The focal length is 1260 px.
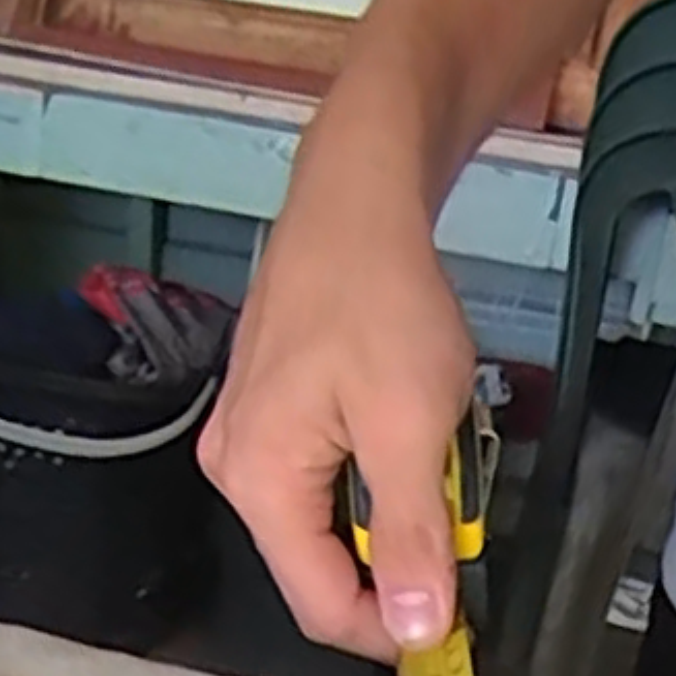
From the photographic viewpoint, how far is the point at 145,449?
1576 mm

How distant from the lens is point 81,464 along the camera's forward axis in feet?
5.126

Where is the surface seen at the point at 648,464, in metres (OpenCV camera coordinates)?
(0.325, 0.133, 1.316)

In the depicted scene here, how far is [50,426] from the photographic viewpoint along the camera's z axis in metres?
1.534

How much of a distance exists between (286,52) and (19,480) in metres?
0.620

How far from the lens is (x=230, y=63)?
1504 mm

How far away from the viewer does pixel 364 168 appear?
0.317 metres

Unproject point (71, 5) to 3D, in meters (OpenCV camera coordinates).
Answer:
(-0.330, -0.406, 1.630)

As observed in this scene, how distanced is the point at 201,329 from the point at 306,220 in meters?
1.308

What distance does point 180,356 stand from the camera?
157.5 cm

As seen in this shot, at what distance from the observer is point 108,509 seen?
1.565 m

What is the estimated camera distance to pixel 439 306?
1.005ft

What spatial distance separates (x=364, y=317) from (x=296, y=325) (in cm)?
1.7

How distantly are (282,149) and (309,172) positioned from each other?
3.786 ft

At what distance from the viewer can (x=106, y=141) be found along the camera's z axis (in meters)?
1.426

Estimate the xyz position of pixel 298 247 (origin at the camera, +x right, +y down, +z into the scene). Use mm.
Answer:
(-10, -22, 317)
